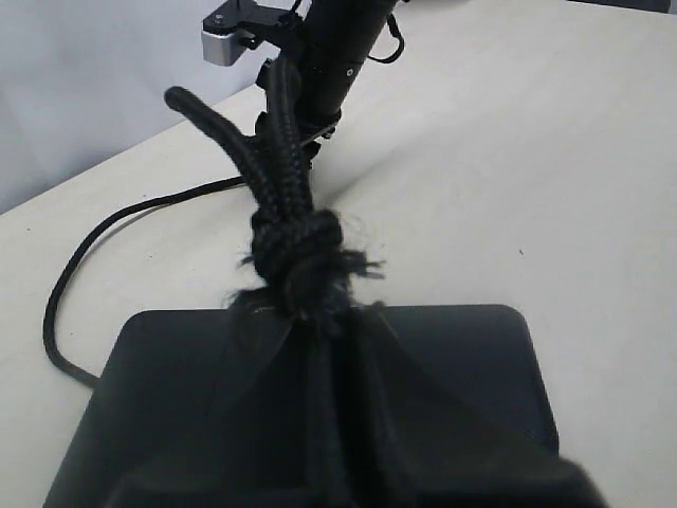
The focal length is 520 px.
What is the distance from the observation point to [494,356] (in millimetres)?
246

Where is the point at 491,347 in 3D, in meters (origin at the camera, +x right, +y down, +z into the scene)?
(0.074, 0.056, 0.250)

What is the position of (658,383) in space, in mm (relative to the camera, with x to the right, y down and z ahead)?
(183, 87, 300)

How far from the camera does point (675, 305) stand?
0.342 m

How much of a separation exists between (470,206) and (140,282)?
0.897 feet

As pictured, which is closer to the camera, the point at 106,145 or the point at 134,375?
the point at 134,375

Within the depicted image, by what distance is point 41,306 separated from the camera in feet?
1.285

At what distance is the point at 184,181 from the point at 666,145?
45.5cm

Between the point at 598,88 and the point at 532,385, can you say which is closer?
the point at 532,385

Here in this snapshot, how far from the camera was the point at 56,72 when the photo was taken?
49.4 cm

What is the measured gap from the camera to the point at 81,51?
19.85 inches

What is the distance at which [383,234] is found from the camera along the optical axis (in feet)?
1.386

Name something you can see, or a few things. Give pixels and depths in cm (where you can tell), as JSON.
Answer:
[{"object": "case", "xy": [465, 361], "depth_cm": 24.4}, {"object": "black cord", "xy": [284, 148]}]

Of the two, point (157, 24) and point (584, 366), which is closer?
point (584, 366)

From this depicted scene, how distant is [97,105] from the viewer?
1.750 feet

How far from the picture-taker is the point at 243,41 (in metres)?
0.397

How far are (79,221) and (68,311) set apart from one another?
0.117 meters

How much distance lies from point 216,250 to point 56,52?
0.822ft
